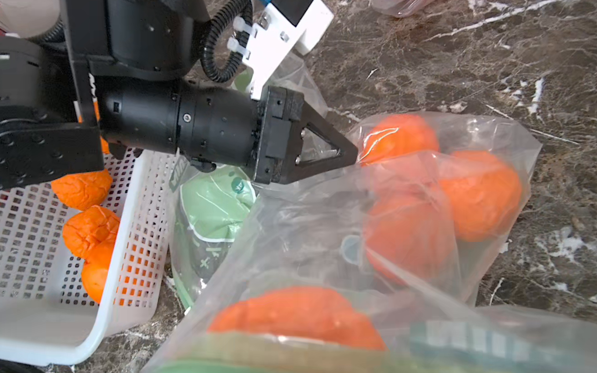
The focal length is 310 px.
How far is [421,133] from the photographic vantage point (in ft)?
0.937

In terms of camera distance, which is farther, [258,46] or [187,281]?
[187,281]

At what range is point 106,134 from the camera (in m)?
0.211

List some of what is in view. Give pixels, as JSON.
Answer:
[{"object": "zip-top bag", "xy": [306, 226]}]

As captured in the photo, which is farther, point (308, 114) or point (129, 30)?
point (308, 114)

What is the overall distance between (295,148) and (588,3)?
1.154ft

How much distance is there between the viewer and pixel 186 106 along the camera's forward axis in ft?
0.718

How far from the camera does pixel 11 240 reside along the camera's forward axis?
0.397 m

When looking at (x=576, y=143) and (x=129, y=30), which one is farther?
(x=576, y=143)

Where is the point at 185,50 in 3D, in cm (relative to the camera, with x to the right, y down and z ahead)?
(-7.0, -7.7, 19.5)

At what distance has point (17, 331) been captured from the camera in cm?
32.0

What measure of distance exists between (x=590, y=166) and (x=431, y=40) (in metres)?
0.209

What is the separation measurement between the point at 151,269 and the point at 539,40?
1.605 feet

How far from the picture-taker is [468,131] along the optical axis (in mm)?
327

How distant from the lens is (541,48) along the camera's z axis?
340mm

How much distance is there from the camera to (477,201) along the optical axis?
0.246 meters

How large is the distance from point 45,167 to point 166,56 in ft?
0.310

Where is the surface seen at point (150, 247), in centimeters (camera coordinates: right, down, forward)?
(-17.2, 6.7, 34.7)
